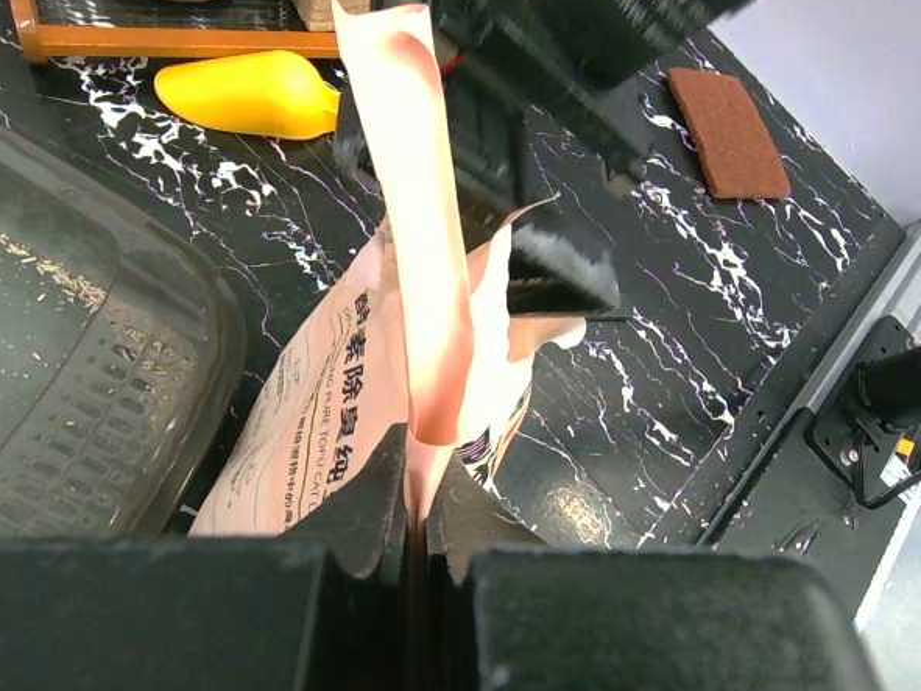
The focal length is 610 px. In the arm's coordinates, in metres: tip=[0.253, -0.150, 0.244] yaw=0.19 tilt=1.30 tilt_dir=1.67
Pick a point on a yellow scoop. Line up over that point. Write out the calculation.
Yellow scoop: pixel (243, 95)
Going straight down, the gripper lands at: (297, 549)
Gap right in the picture ≈ -0.068 m
Gap up in the picture ≈ 0.293 m
Picture right, in the arm's axes = (cos(yaw), sin(yaw)) = (cos(0.19), sin(0.19)) = (0.982, 0.189)
Picture up, in the arm's axes = (-sin(yaw), cos(yaw)) = (-0.189, 0.982)
Move = gap right * picture right + gap up * picture up = -0.068 * (0.982, 0.189) + 0.293 * (-0.189, 0.982) = (-0.122, 0.275) m
Goal = tip + move = (0.253, -0.150) + (-0.122, 0.275) = (0.131, 0.125) m
Length of the move = sqrt((-0.122)^2 + 0.275^2) = 0.301 m
Lined up before moving (within 0.02 m)? 0.301 >= 0.02, so no
